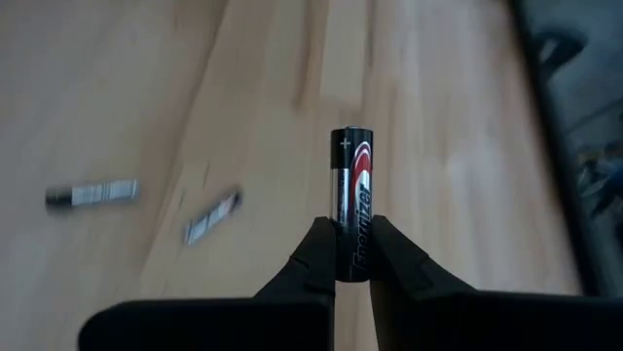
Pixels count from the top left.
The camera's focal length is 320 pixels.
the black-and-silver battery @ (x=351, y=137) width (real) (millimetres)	13
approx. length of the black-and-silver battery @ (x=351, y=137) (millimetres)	47
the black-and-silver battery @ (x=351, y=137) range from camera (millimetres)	101
